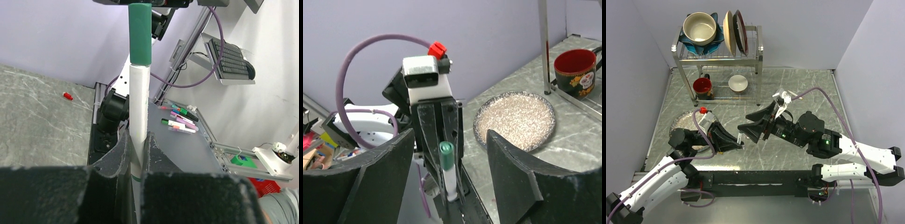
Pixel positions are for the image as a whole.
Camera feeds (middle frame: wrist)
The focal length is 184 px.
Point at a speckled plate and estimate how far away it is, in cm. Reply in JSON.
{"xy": [513, 117], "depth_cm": 64.6}
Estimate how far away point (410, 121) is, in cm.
36.8
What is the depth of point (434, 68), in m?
0.215
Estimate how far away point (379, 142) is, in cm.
49.1
